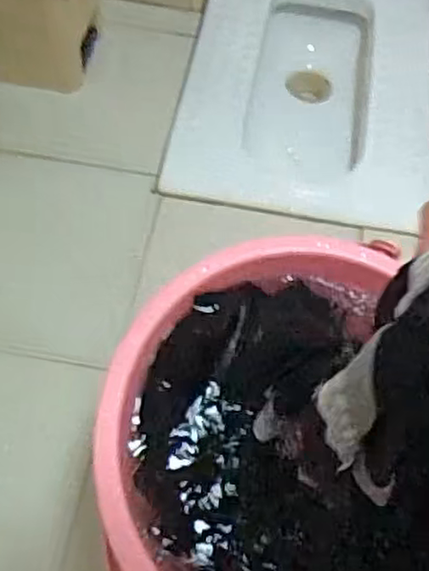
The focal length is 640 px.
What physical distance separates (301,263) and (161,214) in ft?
1.32

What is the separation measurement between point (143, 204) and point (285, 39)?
0.50 meters

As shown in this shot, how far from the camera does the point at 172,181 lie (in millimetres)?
967

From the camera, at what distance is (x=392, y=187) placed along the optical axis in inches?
40.50

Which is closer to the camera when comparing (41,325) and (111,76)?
(41,325)

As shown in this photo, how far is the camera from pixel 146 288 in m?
0.91

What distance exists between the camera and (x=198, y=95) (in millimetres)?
1057

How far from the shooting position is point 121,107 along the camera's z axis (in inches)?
41.68

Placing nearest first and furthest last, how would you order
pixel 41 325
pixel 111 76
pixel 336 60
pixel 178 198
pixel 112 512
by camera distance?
1. pixel 112 512
2. pixel 41 325
3. pixel 178 198
4. pixel 111 76
5. pixel 336 60

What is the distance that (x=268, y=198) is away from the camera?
39.00 inches

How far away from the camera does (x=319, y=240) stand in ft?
1.90

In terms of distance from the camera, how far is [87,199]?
94.5cm

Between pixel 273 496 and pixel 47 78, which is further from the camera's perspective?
pixel 47 78

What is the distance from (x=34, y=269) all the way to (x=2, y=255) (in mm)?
48

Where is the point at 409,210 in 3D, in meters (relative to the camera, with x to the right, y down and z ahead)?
(0.314, -0.121, 1.014)

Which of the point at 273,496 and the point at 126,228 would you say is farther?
the point at 126,228

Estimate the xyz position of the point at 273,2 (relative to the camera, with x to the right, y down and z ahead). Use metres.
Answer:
(0.112, -0.539, 1.156)

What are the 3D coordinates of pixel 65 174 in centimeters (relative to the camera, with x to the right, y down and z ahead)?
(-22.5, -17.0, 96.5)

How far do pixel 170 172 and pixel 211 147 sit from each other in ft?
0.31

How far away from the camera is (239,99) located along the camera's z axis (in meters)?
1.09

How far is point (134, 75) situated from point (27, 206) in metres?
0.32

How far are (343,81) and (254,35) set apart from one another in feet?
0.78

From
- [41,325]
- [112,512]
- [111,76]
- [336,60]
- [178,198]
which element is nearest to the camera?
[112,512]
